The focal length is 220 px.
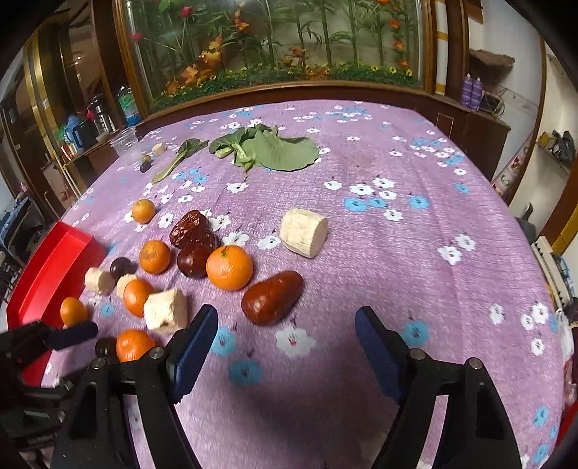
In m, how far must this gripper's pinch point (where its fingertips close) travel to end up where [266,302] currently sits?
0.016

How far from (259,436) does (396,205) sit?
0.245 meters

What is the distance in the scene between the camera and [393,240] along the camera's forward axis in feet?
0.621

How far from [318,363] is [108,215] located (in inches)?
14.95

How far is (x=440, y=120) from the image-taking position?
0.905 metres

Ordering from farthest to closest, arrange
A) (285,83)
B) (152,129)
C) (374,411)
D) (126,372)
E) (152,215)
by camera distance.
(152,129), (285,83), (152,215), (374,411), (126,372)

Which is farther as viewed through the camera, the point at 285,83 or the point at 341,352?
the point at 285,83

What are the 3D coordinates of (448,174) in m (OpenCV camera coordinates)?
(0.243, -0.112, 0.251)

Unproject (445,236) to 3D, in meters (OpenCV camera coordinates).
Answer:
(0.163, -0.013, 0.183)

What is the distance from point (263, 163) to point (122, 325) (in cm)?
26.5

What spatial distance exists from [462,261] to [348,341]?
0.453 ft

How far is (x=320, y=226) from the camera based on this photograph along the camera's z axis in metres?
0.174

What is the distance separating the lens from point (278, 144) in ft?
1.059

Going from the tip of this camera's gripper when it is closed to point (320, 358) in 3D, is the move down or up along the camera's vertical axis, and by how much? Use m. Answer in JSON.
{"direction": "down", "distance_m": 0.036}

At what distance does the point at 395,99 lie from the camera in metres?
0.918

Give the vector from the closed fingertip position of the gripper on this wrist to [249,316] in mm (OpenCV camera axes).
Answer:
(-25, 8, 11)

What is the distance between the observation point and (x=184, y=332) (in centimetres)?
8.7

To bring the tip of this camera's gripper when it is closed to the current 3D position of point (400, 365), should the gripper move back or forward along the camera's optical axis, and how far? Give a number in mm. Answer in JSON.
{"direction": "back", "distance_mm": 65}

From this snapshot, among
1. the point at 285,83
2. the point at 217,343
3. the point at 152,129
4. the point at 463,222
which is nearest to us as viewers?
the point at 217,343

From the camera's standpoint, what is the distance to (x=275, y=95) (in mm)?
1000

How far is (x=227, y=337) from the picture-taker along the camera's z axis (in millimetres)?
148

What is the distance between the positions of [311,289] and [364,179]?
6.58 inches

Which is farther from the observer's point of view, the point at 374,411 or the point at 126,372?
the point at 374,411

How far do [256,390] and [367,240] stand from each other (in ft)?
0.498

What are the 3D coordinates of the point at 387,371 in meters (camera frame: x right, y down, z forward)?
(0.039, 0.047, 0.069)

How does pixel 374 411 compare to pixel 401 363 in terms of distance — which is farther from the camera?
pixel 374 411

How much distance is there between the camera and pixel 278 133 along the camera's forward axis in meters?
0.381
